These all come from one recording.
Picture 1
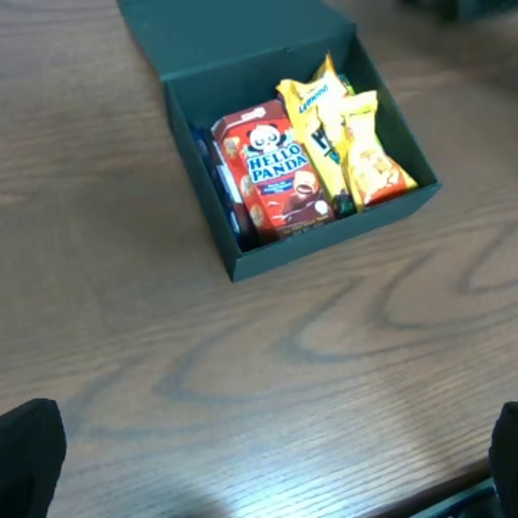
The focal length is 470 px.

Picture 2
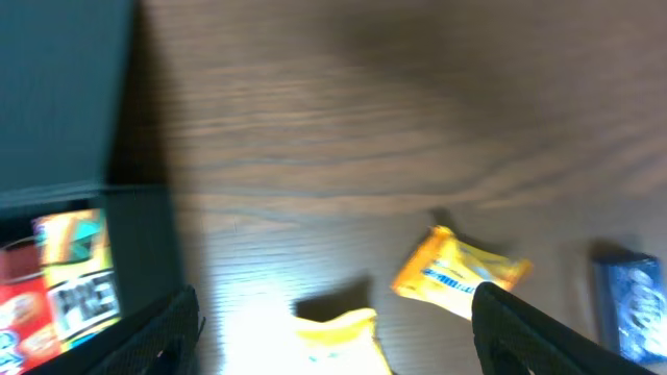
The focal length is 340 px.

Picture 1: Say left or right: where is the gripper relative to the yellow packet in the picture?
left
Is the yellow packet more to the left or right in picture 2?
right
